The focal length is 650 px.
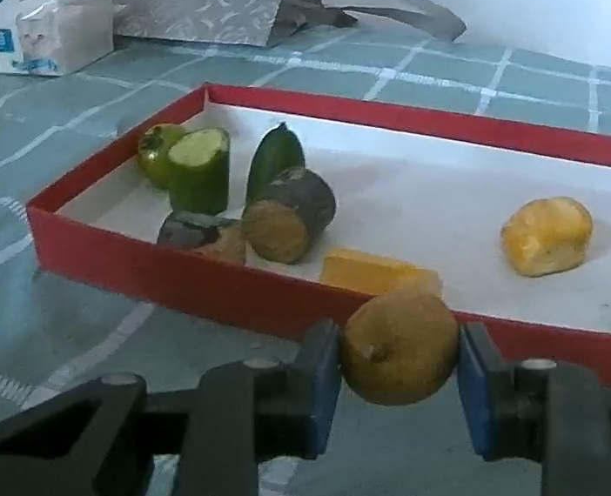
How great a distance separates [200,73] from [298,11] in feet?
0.532

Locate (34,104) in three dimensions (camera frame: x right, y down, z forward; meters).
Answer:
(-0.223, -0.110, 0.488)

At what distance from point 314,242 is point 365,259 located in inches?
1.89

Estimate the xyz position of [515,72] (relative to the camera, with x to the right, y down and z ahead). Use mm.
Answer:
(199, -167, 581)

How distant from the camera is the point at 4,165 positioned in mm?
395

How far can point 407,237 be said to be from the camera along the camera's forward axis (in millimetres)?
327

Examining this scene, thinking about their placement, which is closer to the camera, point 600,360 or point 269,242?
point 600,360

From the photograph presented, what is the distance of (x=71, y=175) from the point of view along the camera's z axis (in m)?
0.313

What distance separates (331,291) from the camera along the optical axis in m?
0.234

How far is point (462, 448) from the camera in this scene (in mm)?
212

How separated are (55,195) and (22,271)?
0.041 metres

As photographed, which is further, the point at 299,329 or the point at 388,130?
the point at 388,130

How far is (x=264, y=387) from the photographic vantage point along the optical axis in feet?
0.322

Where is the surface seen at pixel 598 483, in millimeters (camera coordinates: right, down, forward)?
(31, 27, 63)

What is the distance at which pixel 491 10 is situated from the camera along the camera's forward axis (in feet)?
2.616

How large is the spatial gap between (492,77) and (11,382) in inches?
19.15

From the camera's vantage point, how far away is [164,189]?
1.168 ft

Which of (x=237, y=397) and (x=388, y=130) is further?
(x=388, y=130)

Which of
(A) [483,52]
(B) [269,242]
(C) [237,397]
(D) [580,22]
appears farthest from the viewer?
(D) [580,22]

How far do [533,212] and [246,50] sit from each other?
39.2cm

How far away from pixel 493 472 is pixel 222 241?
0.444 feet

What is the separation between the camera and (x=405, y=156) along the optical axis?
0.399m

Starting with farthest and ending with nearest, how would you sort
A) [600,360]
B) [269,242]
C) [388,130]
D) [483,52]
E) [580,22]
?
[580,22]
[483,52]
[388,130]
[269,242]
[600,360]
